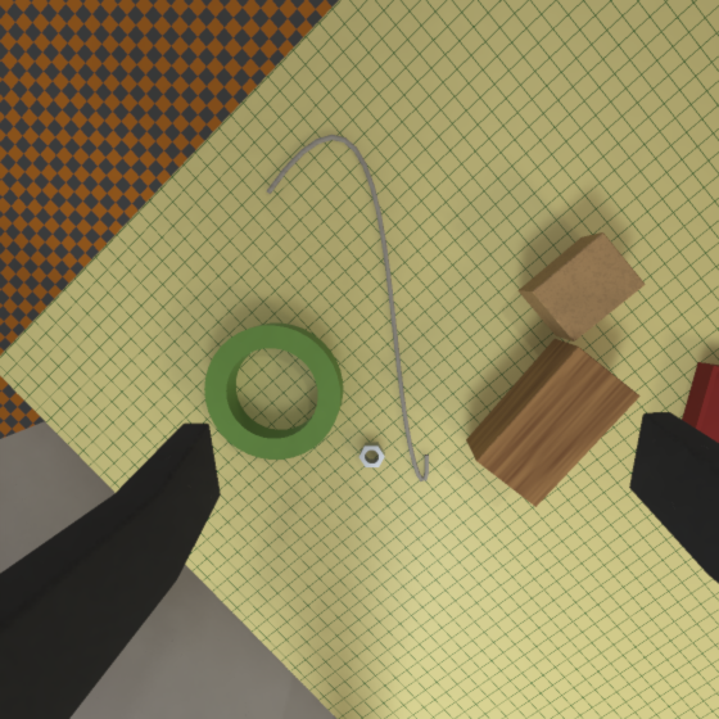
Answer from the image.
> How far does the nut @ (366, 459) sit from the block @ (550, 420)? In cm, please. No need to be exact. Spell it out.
fifteen centimetres
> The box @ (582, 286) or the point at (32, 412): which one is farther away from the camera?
the point at (32, 412)
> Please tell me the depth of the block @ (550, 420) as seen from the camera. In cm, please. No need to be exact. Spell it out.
thirty-four centimetres
